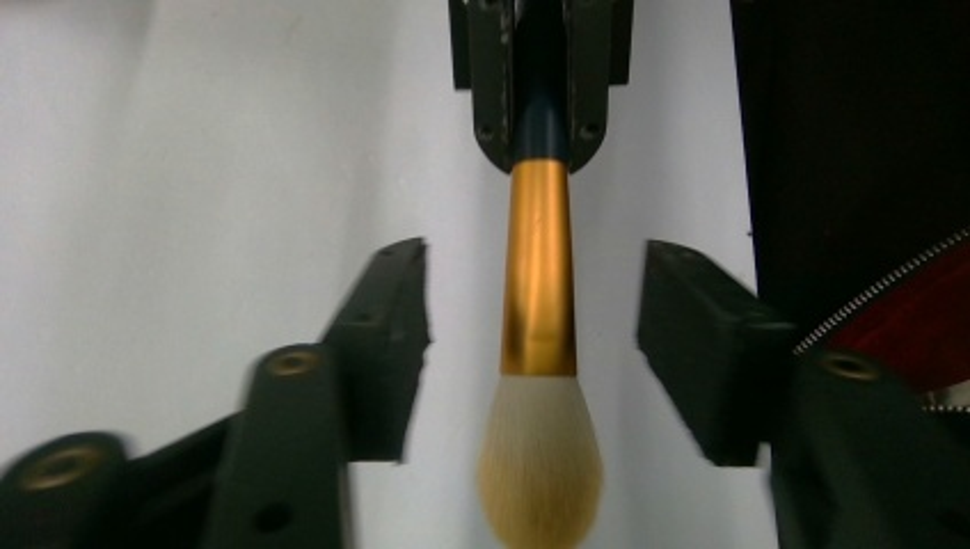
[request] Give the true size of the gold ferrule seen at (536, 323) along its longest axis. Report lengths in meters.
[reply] Approximately 0.046 meters.
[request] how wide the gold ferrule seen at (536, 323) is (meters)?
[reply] Approximately 0.013 meters.
